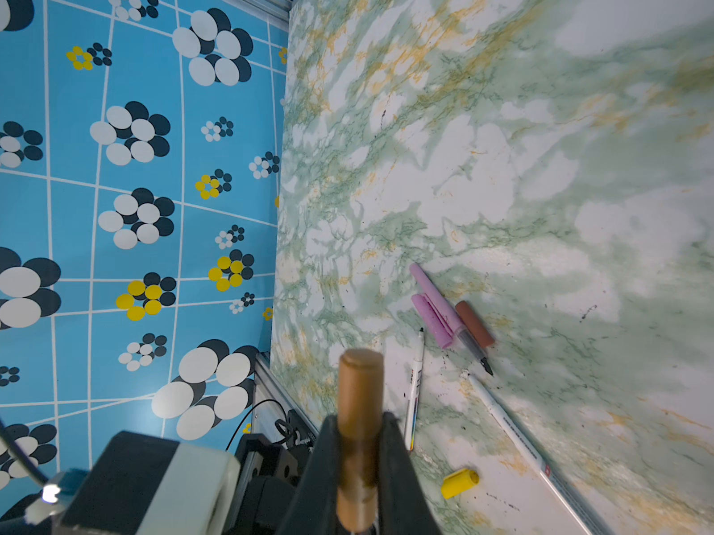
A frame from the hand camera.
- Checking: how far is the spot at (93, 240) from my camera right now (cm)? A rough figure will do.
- 52 cm
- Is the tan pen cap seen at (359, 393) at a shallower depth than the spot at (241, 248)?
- yes
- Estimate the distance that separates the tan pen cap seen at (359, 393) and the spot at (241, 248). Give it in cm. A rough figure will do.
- 66 cm
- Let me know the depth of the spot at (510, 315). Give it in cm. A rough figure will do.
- 24 cm
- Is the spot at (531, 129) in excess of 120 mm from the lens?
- yes
